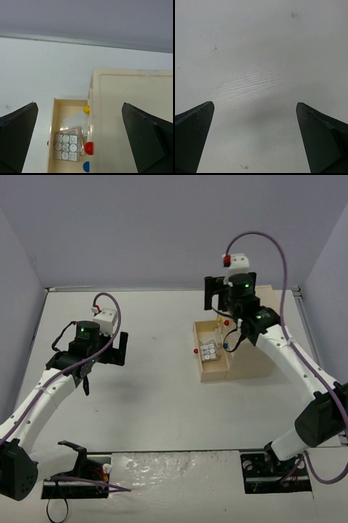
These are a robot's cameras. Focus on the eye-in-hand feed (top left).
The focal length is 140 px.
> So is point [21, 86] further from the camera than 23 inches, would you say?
nope
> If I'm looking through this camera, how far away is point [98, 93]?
approximately 8.3 inches
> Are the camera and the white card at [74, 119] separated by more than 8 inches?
yep
